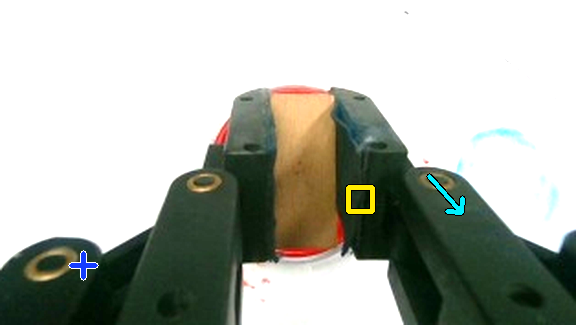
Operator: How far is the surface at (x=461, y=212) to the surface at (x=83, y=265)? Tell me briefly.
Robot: My estimate is 6.3 centimeters.
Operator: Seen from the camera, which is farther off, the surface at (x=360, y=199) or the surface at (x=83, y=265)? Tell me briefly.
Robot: That's the surface at (x=360, y=199).
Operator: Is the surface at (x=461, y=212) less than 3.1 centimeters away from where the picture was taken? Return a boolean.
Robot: False
